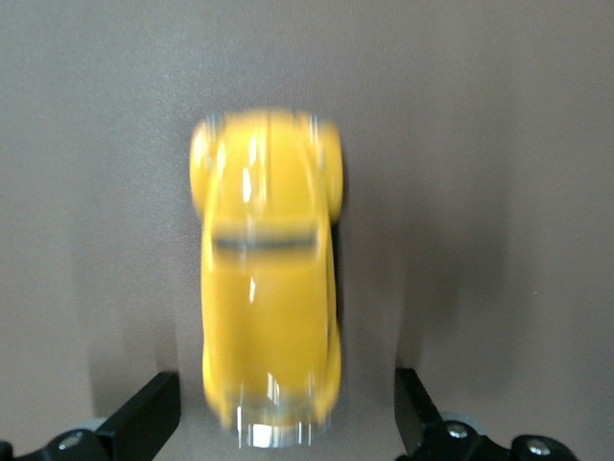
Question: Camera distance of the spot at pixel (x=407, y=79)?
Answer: 131 mm

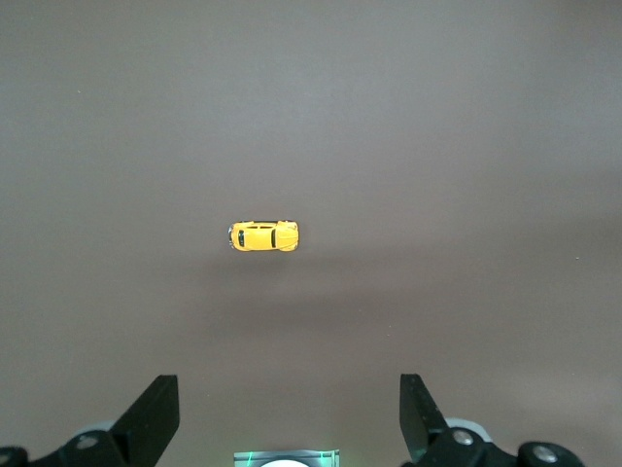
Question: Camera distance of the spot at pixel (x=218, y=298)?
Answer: 633 mm

